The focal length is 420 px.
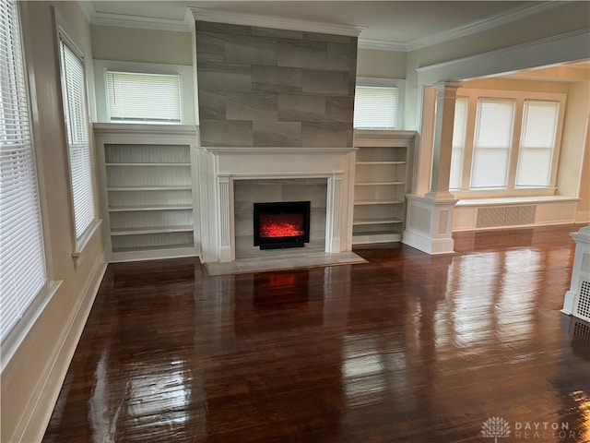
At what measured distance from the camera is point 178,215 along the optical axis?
572 cm

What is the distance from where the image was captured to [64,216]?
3188 mm

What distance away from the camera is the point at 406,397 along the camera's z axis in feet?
8.76

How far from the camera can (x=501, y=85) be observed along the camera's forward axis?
782cm

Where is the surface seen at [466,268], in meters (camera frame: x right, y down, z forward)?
(2.23, 0.61, 5.42)

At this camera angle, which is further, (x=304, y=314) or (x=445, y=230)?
(x=445, y=230)

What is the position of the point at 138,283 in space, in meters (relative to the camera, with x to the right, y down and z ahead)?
(-1.75, 0.70, 4.66)

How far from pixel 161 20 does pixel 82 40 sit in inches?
42.7

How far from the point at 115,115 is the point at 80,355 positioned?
3.34 m

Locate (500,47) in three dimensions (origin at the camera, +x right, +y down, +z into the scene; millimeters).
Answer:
(2354, -1994, 4770)

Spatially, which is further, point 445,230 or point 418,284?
point 445,230

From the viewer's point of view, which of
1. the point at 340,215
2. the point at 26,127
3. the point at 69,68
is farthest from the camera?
the point at 340,215

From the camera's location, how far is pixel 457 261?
18.7 ft

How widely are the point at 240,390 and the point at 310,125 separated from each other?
377 centimetres

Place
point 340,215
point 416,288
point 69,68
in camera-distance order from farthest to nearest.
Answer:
1. point 340,215
2. point 416,288
3. point 69,68

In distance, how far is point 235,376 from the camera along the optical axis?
9.46 feet

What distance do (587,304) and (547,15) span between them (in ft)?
9.37

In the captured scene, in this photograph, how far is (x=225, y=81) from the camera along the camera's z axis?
16.7 feet

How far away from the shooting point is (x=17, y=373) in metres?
1.99

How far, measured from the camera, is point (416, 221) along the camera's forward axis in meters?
6.48

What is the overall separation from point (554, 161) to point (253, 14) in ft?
22.7

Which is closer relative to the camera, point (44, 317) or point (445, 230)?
point (44, 317)

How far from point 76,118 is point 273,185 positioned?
2.48 m
